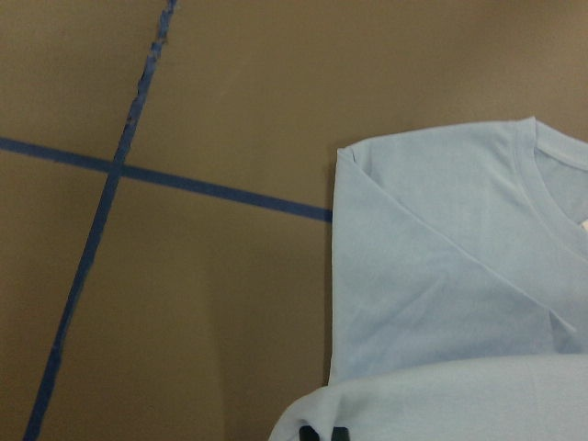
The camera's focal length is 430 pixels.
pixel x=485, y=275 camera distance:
32.8 cm
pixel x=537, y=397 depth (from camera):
23.8 cm
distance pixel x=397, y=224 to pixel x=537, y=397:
14.6 cm
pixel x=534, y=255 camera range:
33.3 cm
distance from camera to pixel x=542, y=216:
34.0 cm
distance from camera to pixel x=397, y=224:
33.3 cm
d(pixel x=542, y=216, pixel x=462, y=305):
9.9 cm
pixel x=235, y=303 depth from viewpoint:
32.1 cm
